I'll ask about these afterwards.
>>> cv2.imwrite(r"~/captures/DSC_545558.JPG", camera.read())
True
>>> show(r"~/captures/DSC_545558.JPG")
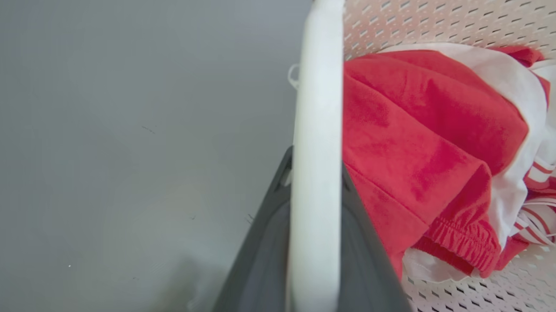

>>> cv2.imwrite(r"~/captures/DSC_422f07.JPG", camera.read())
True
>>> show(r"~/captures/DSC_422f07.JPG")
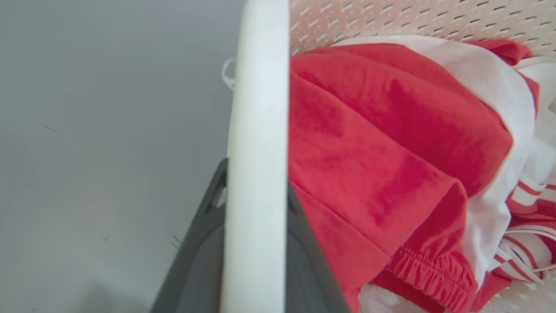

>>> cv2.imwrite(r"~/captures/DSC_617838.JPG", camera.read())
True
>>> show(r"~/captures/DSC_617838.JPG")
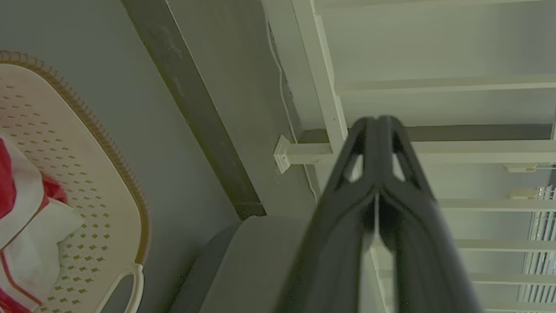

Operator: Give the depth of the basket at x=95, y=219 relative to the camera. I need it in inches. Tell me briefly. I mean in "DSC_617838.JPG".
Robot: The depth is 20.9 in.
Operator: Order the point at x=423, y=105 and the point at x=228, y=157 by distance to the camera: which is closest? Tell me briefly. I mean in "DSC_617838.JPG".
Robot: Going with the point at x=228, y=157.
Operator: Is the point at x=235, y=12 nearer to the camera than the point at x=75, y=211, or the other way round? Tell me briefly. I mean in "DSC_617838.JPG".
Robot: Should be the point at x=75, y=211.
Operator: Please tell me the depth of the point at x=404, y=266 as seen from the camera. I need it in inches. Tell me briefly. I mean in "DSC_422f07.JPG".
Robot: About 5.8 in from the camera.
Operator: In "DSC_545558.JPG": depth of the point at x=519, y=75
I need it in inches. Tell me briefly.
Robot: Around 5.1 in.
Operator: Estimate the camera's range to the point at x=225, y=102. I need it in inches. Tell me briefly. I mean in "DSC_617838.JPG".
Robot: That's 31.5 in.
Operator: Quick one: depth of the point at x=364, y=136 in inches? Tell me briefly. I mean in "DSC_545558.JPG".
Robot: Roughly 4.8 in.
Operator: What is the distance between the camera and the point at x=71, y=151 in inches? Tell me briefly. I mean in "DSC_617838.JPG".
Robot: Somewhere near 18.5 in.
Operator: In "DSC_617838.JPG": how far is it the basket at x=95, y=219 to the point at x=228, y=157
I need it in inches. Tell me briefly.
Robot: Looks like 14.1 in.
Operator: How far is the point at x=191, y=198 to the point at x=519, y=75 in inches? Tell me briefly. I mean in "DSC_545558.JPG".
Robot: It comes to 10.4 in.
